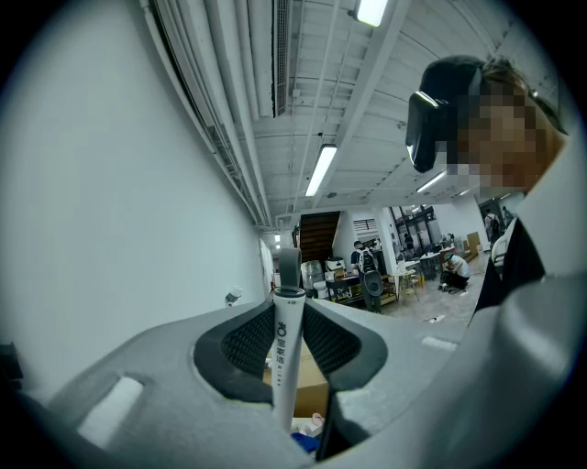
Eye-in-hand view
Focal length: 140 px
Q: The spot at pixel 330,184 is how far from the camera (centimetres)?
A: 298.7 cm.
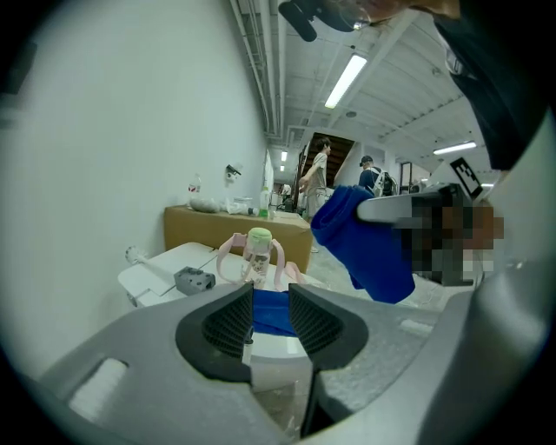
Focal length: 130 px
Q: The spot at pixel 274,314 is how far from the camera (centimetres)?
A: 28.4 cm.
